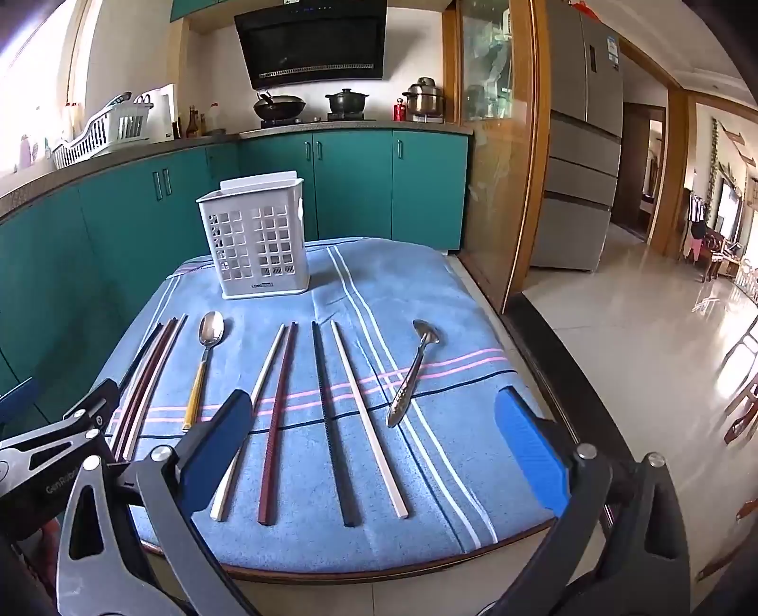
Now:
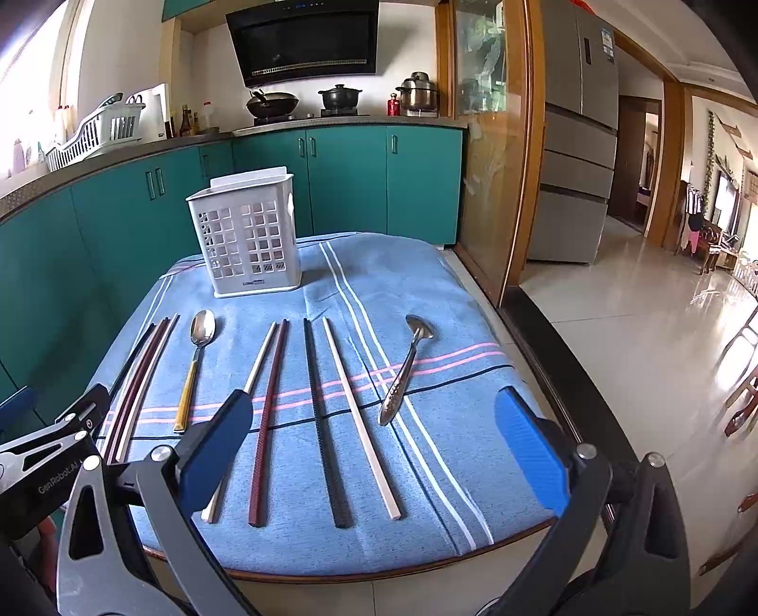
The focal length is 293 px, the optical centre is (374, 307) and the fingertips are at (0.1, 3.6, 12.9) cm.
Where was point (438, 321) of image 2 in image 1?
[444, 327]
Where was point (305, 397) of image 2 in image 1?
[314, 399]
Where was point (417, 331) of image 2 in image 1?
[424, 336]
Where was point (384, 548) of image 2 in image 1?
[392, 545]
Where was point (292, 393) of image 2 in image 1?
[301, 395]
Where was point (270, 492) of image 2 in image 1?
[279, 491]
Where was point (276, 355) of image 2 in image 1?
[285, 357]
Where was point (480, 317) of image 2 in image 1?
[485, 323]
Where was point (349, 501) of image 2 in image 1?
[357, 500]
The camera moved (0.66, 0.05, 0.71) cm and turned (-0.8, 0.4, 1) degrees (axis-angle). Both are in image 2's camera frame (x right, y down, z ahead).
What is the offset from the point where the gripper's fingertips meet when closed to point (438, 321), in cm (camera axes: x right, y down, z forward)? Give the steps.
In image 1: (444, 327)
Lens distortion: small
Corrected for the turn = (444, 327) rotated by (0.8, -0.4, -1) degrees = (442, 322)
Shift in x = 442 − 438 = 4 px, too small to triangulate
Depth ≈ 33.8 cm
Right of the camera ≈ 7.6 cm
Down from the camera ≈ 1.6 cm
From the fingertips = (right, down, depth) − fingertips = (7.6, 1.6, 33.8) − (0.1, 3.6, 12.9) = (7.5, -2.0, 20.9) cm
Between the fingers? no
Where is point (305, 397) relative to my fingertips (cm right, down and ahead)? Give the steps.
In image 1: (314, 399)
Lens distortion: small
Corrected for the turn = (314, 399) rotated by (0.8, -0.4, -1) degrees = (314, 396)
Shift in x = 314 − 305 = 9 px, too small to triangulate
Depth ≈ 25.0 cm
Right of the camera ≈ -6.2 cm
Down from the camera ≈ 8.1 cm
From the fingertips = (right, down, depth) − fingertips = (-6.2, 8.1, 25.0) − (0.1, 3.6, 12.9) = (-6.3, 4.5, 12.1) cm
Between the fingers? no
